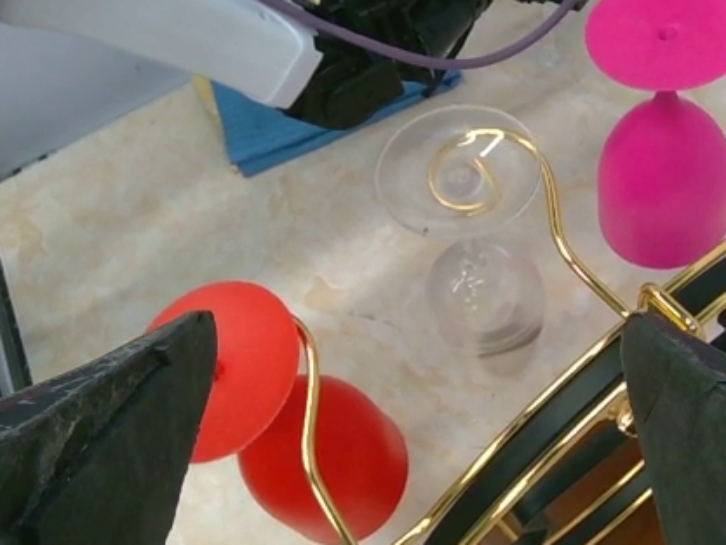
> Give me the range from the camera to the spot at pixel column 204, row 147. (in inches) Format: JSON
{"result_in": 27.6}
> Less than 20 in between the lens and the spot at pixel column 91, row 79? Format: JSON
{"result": false}
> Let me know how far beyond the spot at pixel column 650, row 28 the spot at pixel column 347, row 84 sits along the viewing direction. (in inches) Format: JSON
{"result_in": 6.2}
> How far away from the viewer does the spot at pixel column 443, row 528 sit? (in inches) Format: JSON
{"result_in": 9.1}
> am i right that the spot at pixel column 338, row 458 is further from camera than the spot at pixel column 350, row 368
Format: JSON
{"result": false}
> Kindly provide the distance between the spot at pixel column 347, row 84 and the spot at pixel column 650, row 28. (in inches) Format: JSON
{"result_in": 8.3}
